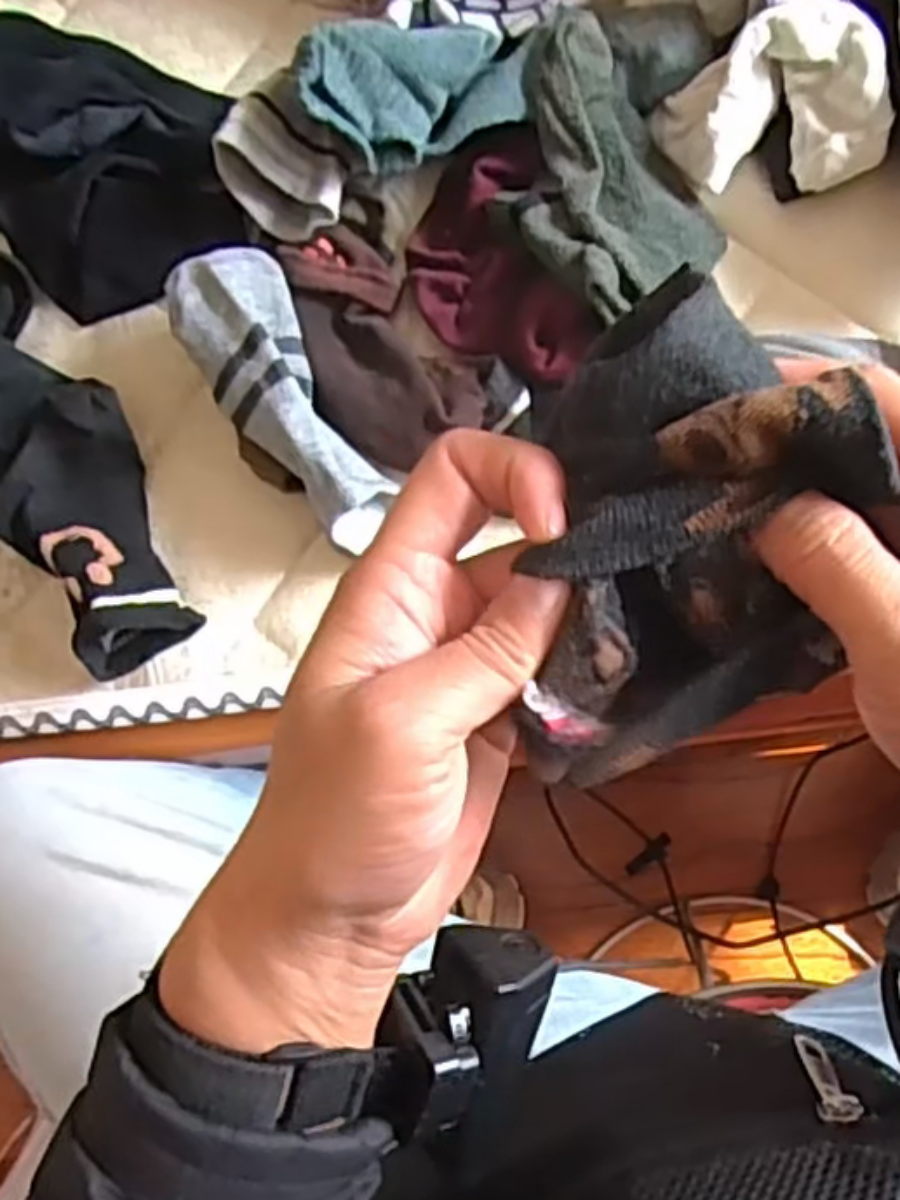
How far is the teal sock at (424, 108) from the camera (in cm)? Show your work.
Opposite edges: (297, 97), (526, 99)
True size: about 11.0 cm
Size in the image = sqrt((526 - 297)^2 + (99 - 97)^2) = 229 px
Focal length: about 1060 px
Depth = focal length * true size / size in the image = 1060 * 11.0 / 229 = 50.9 cm
